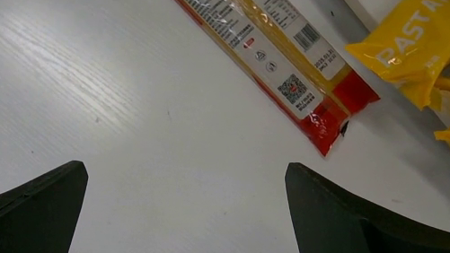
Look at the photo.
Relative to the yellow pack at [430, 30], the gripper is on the left.
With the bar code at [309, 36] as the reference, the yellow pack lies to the right in the picture.
